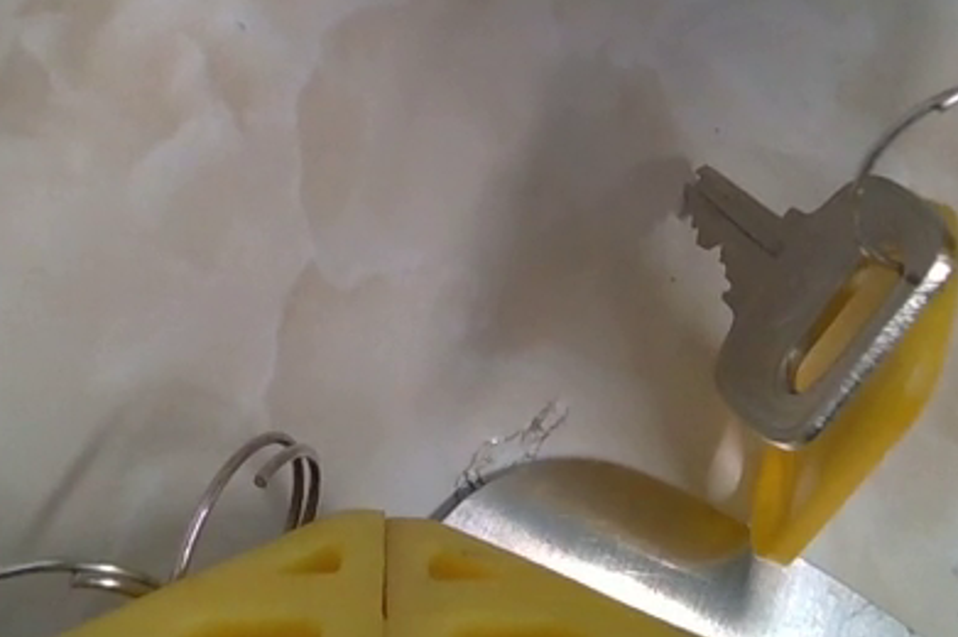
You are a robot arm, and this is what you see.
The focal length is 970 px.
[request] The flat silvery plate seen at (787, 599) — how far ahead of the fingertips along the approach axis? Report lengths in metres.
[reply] approximately 0.011 metres
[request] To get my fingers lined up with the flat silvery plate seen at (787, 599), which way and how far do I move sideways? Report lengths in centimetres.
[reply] 4.6 centimetres right
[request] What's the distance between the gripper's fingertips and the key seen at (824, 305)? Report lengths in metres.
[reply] approximately 0.048 metres
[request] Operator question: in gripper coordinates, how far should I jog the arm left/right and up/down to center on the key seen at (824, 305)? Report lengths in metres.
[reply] 0.040 metres right and 0.026 metres up
